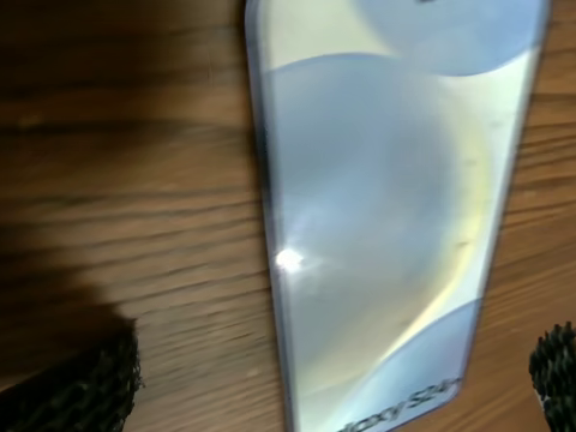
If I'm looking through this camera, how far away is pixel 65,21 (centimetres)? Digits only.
6.8
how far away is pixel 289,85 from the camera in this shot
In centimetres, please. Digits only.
7.8
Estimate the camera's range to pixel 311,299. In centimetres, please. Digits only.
10.8
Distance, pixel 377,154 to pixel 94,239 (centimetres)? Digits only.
6.5
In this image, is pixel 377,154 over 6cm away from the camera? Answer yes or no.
Yes
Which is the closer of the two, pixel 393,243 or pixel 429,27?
pixel 429,27
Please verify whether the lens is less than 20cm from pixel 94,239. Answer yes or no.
Yes
